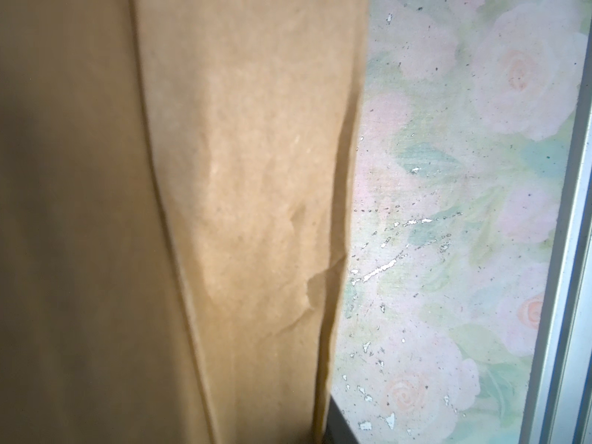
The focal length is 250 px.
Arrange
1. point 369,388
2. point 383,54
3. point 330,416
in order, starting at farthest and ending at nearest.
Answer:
point 369,388, point 383,54, point 330,416

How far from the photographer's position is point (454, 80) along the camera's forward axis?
0.733 feet

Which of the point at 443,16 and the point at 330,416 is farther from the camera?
the point at 443,16

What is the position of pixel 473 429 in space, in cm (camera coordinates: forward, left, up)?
(24.9, -17.0, -18.8)

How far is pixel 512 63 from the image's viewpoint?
0.226m

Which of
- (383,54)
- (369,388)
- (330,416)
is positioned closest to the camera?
(330,416)

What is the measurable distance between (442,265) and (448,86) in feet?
0.448

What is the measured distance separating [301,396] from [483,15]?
0.921 feet

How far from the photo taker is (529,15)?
22.5 centimetres

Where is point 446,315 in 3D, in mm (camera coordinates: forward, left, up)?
(238, -133, -80)

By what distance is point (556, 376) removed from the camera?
0.250 metres

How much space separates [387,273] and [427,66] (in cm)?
16.0

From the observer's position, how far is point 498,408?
0.817 ft

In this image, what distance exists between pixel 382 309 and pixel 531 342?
137mm

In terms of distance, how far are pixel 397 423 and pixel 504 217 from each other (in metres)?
0.201

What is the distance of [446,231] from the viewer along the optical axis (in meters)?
0.232

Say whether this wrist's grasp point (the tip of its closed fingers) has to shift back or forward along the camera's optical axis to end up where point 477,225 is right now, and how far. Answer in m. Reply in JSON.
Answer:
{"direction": "forward", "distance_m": 0.145}

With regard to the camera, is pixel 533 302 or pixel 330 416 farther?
pixel 533 302

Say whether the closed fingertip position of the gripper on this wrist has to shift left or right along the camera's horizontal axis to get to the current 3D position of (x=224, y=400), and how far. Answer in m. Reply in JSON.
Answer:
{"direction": "left", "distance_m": 0.018}

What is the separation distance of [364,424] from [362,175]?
0.223 m

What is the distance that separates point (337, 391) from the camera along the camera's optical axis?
9.29 inches

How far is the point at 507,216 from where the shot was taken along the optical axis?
23.5 cm

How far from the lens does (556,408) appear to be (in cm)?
25.3

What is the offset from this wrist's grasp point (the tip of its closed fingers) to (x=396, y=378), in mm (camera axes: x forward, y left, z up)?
(150, -105, -81)

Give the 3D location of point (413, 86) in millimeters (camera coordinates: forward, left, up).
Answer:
(221, -91, 100)

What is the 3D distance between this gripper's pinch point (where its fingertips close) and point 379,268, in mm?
165
